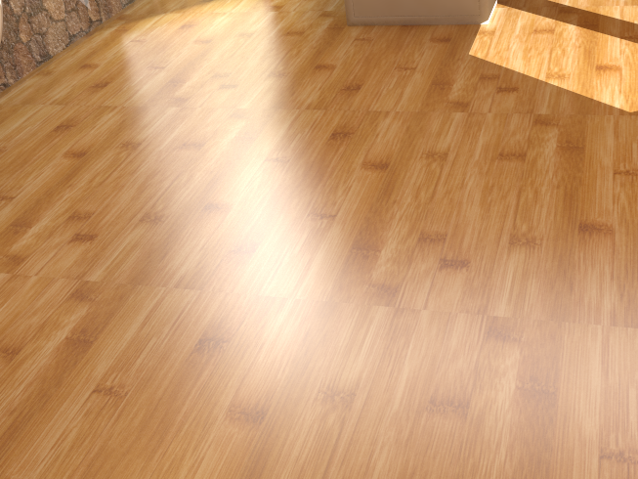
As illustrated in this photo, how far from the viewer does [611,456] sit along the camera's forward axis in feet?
4.07

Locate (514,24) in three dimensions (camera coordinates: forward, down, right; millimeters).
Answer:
(2749, -692, 630)

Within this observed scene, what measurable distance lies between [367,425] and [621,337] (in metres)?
0.46

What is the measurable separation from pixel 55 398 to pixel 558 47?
1771mm

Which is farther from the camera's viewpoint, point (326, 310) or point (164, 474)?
point (326, 310)

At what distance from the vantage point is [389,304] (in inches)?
63.1

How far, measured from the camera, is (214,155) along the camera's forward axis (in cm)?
222

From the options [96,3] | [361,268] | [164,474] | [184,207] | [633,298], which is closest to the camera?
[164,474]

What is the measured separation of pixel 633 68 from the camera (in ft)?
7.70

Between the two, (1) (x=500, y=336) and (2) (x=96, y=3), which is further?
(2) (x=96, y=3)

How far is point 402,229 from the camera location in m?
1.81

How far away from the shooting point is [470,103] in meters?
2.29

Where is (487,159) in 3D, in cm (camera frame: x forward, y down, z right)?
(202, -19, 39)

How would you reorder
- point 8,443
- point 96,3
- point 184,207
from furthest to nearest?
point 96,3 → point 184,207 → point 8,443

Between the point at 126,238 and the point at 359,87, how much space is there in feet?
2.89

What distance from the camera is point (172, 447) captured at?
54.1 inches

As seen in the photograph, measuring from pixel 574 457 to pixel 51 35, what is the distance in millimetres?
2373

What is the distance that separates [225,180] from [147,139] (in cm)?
37

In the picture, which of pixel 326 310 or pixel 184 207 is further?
pixel 184 207

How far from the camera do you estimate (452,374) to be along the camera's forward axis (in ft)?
4.67

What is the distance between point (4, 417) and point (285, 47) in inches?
66.6

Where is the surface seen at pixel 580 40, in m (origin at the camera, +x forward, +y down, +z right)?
(2.57, -0.60, 0.79)

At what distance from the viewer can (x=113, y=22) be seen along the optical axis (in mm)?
3290
